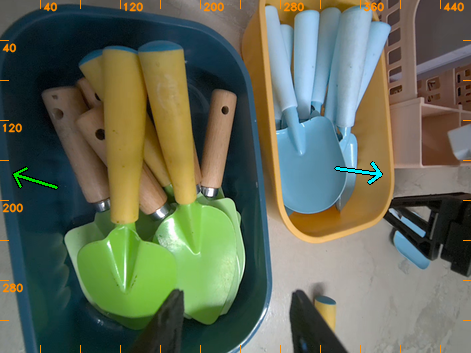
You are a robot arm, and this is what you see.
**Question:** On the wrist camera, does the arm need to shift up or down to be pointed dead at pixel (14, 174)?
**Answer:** Up

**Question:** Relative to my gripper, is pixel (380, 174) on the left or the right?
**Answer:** Right

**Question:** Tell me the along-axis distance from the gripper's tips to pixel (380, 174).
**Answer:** 173 millimetres

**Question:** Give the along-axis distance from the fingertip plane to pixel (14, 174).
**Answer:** 51 millimetres

